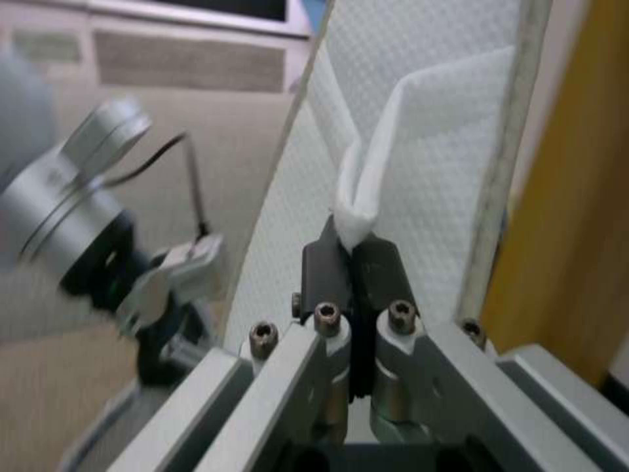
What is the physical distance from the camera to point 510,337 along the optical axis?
351 mm

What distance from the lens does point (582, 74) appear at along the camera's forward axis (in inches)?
9.80

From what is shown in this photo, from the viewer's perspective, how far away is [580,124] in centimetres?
26.2

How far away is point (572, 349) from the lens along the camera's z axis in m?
0.451

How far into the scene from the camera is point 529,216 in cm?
29.9

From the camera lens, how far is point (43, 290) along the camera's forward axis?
32.18 inches

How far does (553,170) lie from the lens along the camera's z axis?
0.277 m

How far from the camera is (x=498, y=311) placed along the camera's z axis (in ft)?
1.099
